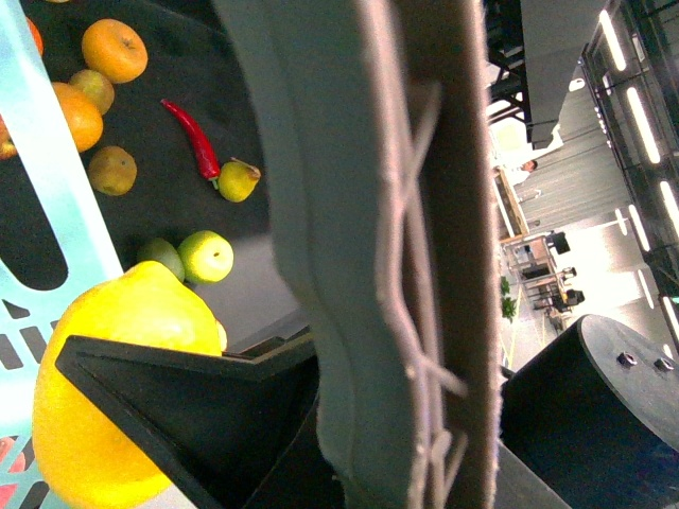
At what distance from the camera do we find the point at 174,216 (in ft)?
2.087

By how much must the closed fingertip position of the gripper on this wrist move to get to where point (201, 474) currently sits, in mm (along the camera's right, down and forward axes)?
(-46, 36, 10)

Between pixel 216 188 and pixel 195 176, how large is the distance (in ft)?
0.147

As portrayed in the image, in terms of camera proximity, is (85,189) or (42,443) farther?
(85,189)

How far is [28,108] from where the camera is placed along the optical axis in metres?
0.178

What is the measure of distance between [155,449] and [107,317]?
0.048m

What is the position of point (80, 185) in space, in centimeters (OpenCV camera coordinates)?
(-11.8, -3.4, 19.1)

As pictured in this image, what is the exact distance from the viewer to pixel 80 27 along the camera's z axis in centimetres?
58.3

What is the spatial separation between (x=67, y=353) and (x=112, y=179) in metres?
0.469

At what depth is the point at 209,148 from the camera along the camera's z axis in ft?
2.350

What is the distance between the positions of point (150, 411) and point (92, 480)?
4.4cm

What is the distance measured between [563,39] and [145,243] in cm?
69.6

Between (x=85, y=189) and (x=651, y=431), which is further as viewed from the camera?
(x=85, y=189)

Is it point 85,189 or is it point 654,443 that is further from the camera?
point 85,189

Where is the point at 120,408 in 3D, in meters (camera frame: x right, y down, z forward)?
(-0.058, 0.040, 0.112)

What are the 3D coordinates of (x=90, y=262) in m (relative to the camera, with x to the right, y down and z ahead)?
(-0.116, 0.002, 0.196)

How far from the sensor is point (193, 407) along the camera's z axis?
4.51 inches

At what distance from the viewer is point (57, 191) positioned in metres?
0.189

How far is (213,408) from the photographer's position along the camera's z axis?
4.49 inches

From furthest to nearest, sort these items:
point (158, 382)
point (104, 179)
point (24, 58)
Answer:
1. point (104, 179)
2. point (24, 58)
3. point (158, 382)

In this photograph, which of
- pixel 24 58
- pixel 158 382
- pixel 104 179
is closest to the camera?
pixel 158 382

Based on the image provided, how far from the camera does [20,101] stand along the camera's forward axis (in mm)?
177

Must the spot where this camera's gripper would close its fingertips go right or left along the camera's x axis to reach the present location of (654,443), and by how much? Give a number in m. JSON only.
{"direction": "right", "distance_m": 0.083}

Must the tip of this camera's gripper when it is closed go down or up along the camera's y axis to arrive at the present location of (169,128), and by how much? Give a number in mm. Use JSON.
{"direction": "up", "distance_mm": 231}

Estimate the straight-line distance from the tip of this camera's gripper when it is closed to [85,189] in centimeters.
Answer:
16.3

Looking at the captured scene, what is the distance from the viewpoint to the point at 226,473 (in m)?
0.115

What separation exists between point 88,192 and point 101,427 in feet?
0.366
